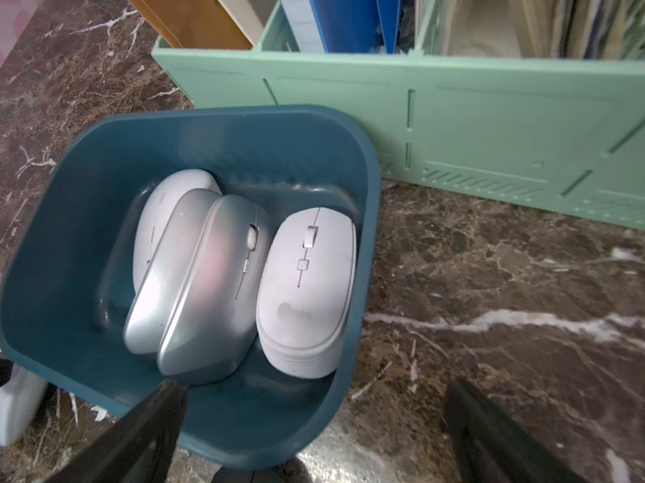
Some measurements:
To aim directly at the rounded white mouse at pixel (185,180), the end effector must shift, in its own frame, up.
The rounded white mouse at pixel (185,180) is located 0.185 m from the end effector's fingertips.
